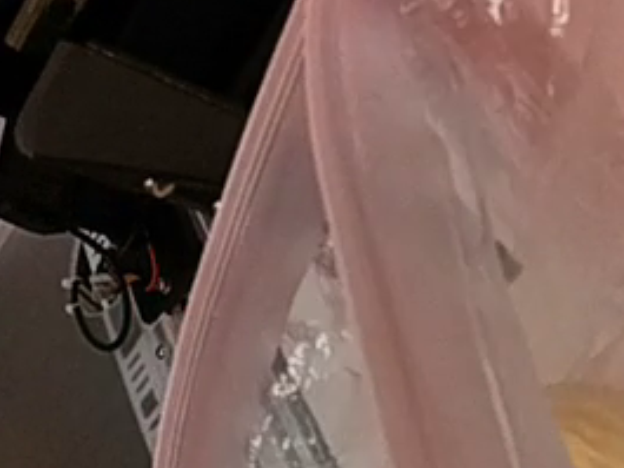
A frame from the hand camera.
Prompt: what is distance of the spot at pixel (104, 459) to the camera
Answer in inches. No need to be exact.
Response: 23 inches.

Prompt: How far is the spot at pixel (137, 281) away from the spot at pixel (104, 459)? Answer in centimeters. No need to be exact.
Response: 14 centimeters.

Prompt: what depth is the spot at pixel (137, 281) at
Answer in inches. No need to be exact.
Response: 23 inches.

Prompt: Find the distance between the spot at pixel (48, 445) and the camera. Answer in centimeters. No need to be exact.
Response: 65 centimeters.

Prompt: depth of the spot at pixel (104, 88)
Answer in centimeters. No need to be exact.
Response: 12 centimeters.

